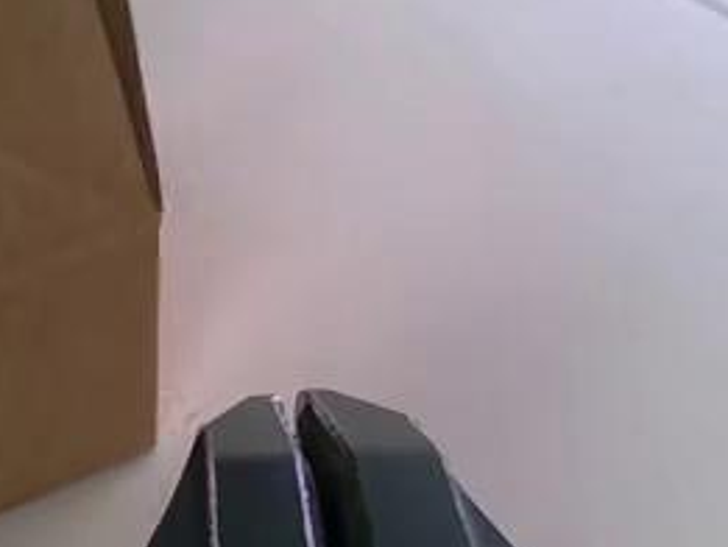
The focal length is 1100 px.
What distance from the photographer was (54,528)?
0.585 ft

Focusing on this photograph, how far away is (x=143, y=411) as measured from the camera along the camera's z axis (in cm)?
18.5

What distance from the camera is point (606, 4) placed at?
29.2cm

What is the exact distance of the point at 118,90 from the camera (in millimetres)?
149

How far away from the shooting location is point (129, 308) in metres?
0.168

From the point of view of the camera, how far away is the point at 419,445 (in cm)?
7.8

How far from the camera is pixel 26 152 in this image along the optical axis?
0.472 feet

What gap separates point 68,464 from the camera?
0.603ft
